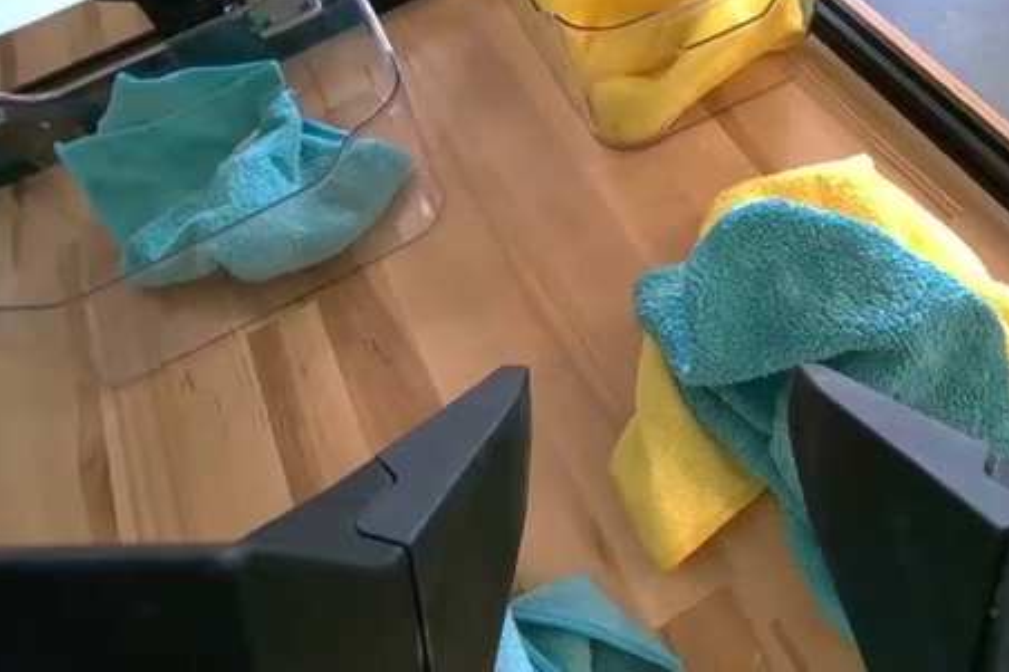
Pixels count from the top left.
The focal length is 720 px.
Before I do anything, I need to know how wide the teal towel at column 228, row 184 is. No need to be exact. 20 centimetres
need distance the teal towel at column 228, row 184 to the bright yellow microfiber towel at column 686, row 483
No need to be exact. 30 centimetres
